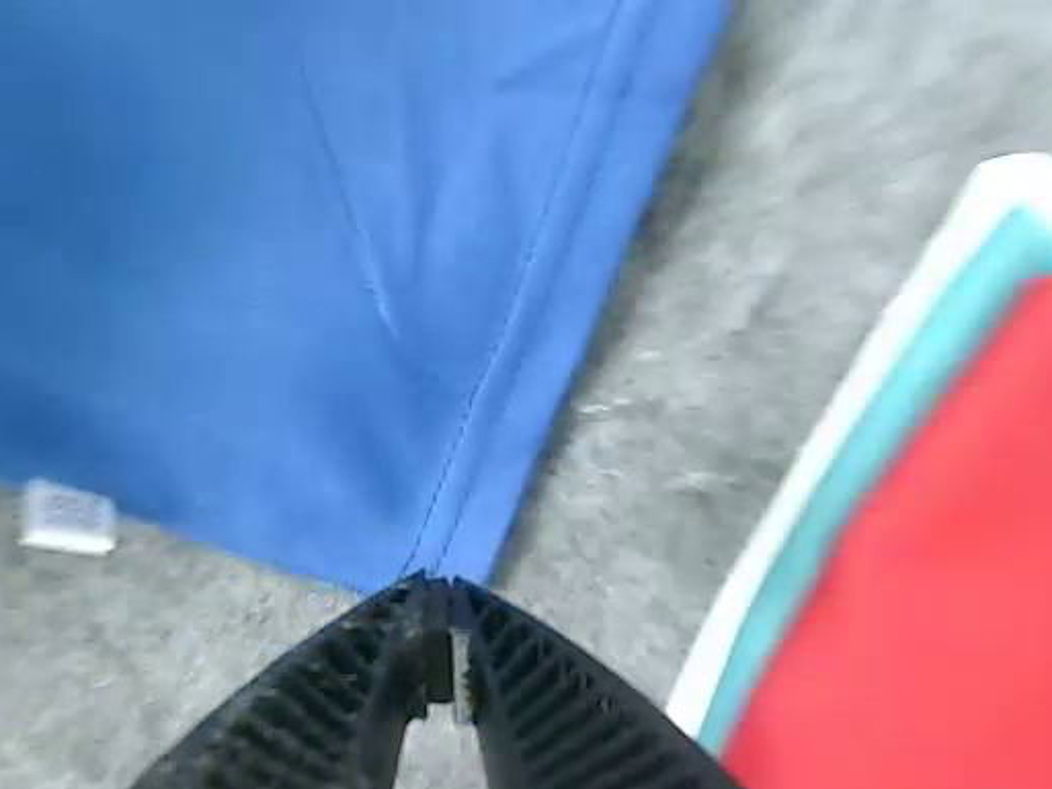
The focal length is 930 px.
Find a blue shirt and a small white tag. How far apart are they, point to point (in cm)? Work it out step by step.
Blue shirt: at (236, 269), depth ~ 18.0 cm
Small white tag: at (66, 519), depth ~ 19.1 cm
Offset across the image ~ 6.2 cm
Depth offset = 19.1 - 18.0 = 1.1 cm
Straight-line distance = sqrt(offset across the image**2 + depth offset**2) = sqrt(6.2**2 + 1.1**2) = 6.3 cm
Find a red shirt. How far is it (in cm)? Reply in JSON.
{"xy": [973, 617], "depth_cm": 16.8}
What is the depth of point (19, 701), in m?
0.198
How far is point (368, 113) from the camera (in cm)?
17.6
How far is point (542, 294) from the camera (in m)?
0.183
